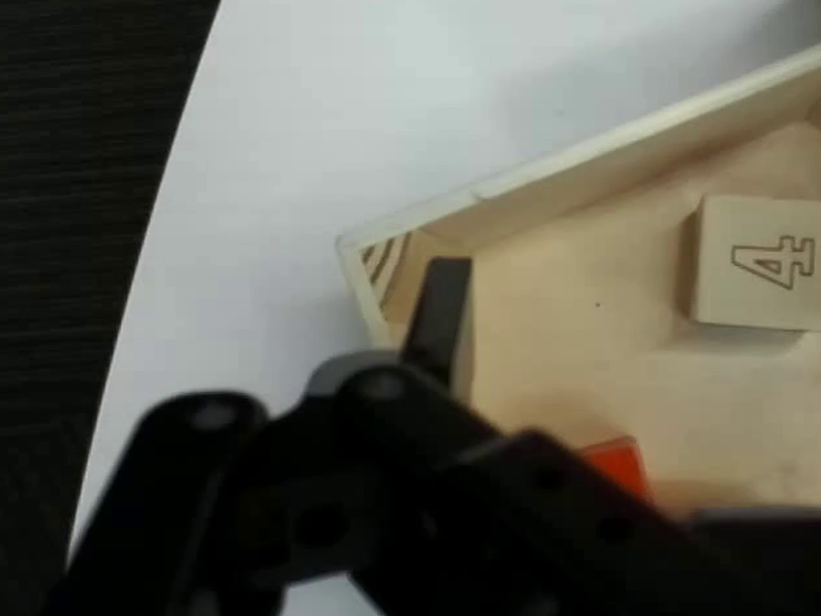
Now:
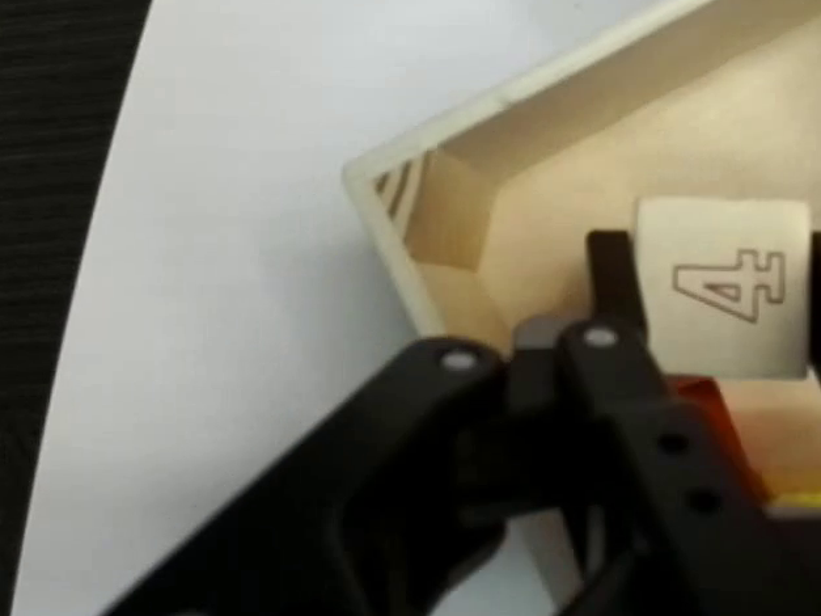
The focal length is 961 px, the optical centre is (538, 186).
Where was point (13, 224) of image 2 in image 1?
[16, 265]
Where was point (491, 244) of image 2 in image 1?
[471, 319]
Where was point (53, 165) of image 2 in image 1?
[56, 208]
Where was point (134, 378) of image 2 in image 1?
hidden
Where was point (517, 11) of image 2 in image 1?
[496, 108]
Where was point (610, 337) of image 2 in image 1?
on the gripper
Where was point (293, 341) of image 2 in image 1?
hidden
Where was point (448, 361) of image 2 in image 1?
on the gripper
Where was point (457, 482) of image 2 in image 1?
on the gripper
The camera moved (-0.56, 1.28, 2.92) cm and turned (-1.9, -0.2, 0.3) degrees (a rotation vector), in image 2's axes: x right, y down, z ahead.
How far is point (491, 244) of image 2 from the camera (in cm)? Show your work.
Same point in image 1: (471, 319)
Lens distortion: small
With the camera's turn undone = (471, 319) rotated by (1.9, 0.2, -0.3) degrees = (475, 287)
Parallax in y = 287 − 244 = 43 px
Pixels from centre = 287 − 186 = 101 px
Depth = (focal length × move down − pixels from centre × move ahead) ÷ parallax = (961 × 1.28 − 101 × 2.92) ÷ 43 = (1230.08 − 294.92) ÷ 43 = 935.16 ÷ 43 = 21.7 cm
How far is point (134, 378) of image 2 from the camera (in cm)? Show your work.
Same point in image 1: hidden, so can't triangulate
Estimated depth ≈ 23.5 cm
